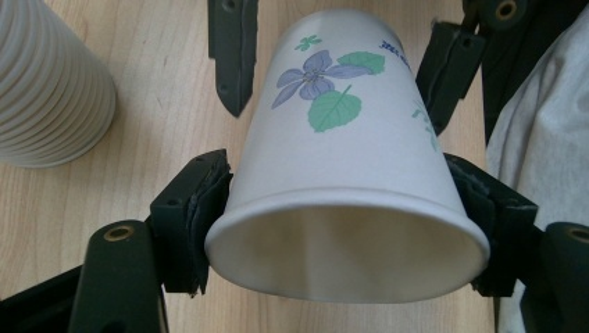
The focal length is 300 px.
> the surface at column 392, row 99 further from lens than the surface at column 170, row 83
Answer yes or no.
no
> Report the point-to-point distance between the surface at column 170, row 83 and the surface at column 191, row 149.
about 0.041 meters
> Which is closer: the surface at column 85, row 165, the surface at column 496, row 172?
the surface at column 85, row 165
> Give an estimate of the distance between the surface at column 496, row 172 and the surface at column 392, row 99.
about 0.171 meters
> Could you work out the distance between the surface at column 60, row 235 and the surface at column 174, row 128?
about 0.078 meters
